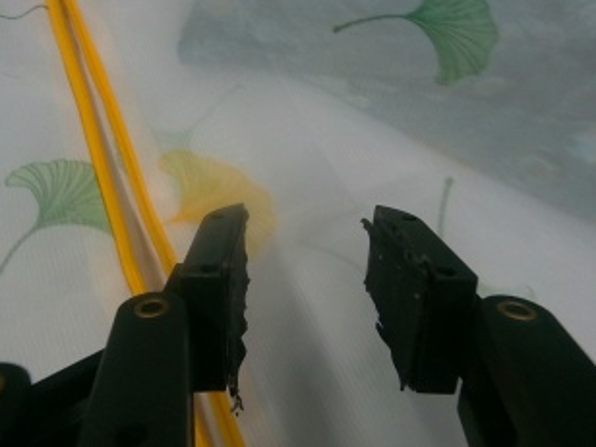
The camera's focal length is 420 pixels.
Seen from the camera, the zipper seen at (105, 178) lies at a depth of 6.0 inches.
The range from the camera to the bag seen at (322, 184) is 6.4 inches.
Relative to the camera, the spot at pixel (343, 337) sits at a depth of 5.4 inches.
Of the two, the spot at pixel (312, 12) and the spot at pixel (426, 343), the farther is the spot at pixel (312, 12).
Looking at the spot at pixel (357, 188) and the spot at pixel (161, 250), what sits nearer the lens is the spot at pixel (161, 250).
